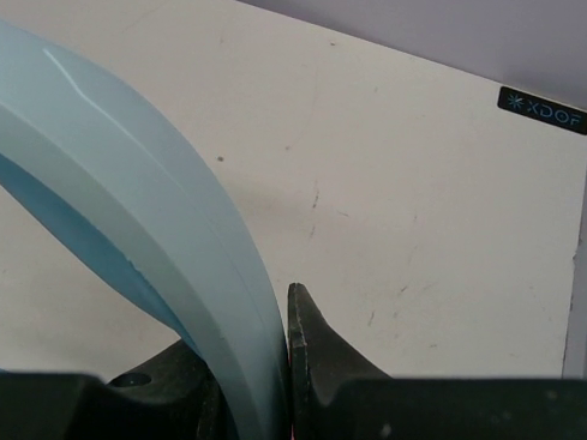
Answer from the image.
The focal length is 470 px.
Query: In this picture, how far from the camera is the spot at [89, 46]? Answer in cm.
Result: 55.9 centimetres
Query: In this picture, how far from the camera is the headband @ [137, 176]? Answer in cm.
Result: 7.0 centimetres
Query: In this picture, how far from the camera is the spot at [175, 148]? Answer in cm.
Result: 8.4 centimetres
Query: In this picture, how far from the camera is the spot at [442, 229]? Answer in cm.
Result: 49.2 centimetres
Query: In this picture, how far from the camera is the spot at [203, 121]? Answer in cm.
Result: 52.7 centimetres
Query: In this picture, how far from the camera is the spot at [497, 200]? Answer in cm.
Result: 50.9 centimetres
